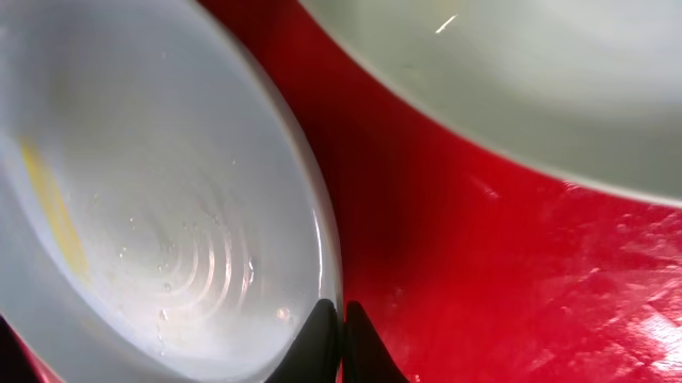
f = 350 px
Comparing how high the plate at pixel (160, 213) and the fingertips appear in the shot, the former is higher.
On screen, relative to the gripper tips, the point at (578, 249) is higher.
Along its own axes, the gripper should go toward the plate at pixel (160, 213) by 62 millimeters left and 14 millimeters up.
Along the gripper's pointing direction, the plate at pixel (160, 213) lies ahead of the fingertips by 33 millimeters.
